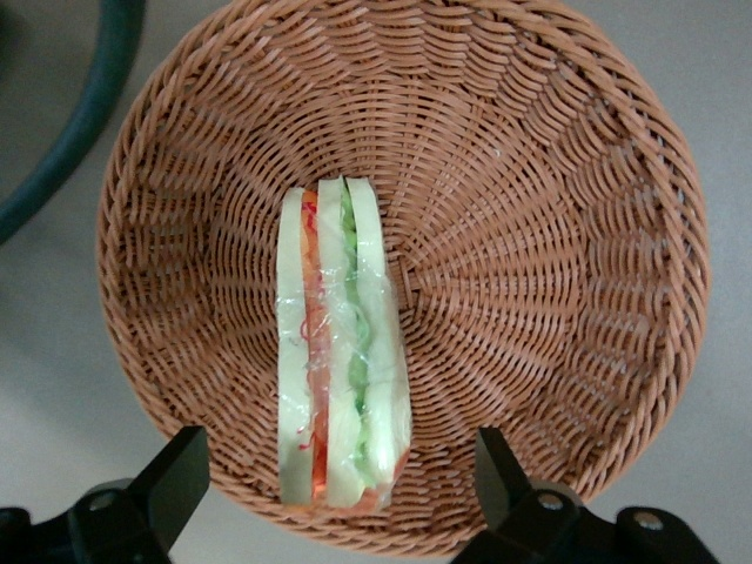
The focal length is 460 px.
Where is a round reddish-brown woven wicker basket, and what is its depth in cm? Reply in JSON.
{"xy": [564, 235], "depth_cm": 23.5}
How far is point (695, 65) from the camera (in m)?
0.22
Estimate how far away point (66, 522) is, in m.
0.10
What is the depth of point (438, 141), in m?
0.23
